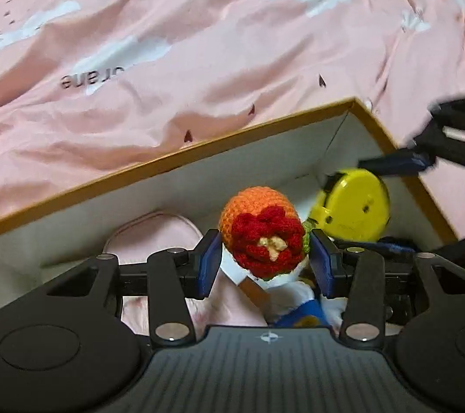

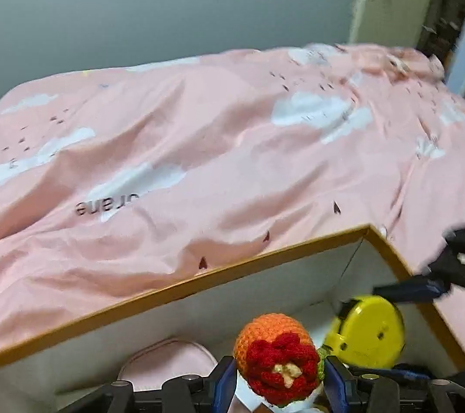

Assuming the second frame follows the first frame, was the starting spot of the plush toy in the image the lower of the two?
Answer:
no
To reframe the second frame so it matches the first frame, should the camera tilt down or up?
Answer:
down
